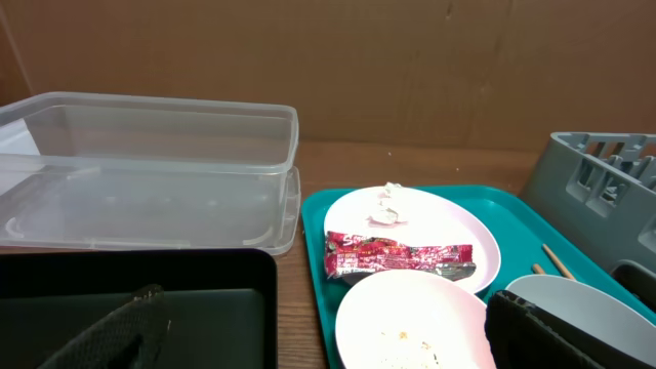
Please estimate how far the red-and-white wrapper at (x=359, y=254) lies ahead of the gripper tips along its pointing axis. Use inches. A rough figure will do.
Approximately 7 in.

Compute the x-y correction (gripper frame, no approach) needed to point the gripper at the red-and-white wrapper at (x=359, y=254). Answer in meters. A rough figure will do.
To center the red-and-white wrapper at (x=359, y=254) on the tool axis, the gripper moves 0.03 m to the right and 0.11 m down.

